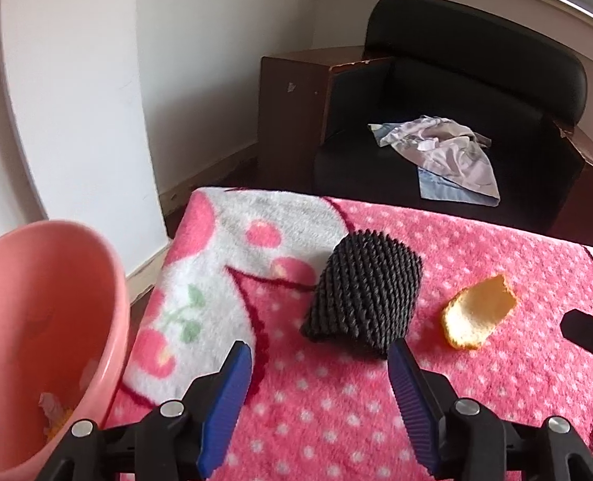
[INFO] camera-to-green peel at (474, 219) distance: Not in this picture.
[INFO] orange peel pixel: (479, 312)
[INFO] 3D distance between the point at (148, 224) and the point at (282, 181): 36.8cm.
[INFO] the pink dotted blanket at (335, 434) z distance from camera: 15.6cm.
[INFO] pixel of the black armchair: (477, 90)
